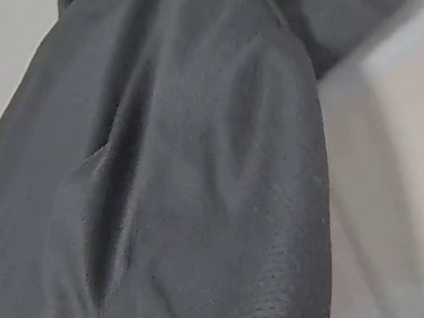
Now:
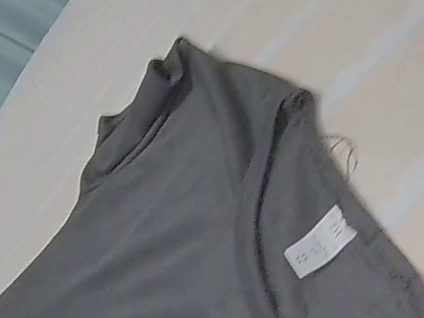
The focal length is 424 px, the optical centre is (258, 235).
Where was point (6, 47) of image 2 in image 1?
out of view
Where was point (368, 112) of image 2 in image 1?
out of view
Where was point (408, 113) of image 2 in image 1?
out of view
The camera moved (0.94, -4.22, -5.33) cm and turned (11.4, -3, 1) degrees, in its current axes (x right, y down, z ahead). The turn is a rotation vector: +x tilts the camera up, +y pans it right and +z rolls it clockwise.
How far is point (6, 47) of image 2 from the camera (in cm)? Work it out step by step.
Same point in image 1: out of view, so can't triangulate
Estimated depth ≈ 136.7 cm
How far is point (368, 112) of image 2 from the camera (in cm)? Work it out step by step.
Same point in image 1: out of view, so can't triangulate
Estimated depth ≈ 19.8 cm
